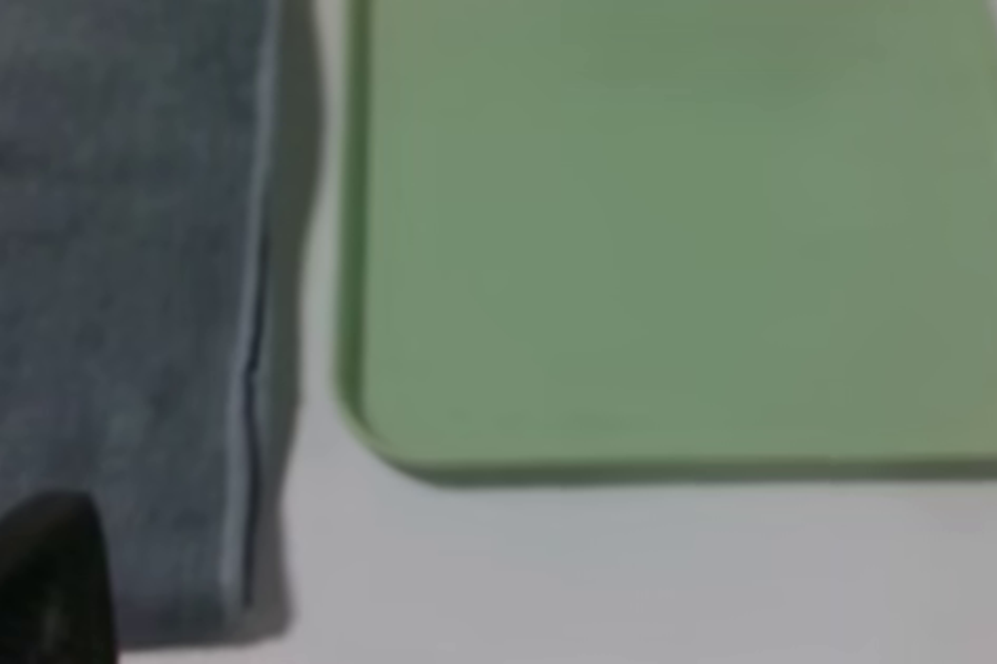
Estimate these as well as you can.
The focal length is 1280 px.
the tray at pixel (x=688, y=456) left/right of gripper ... right
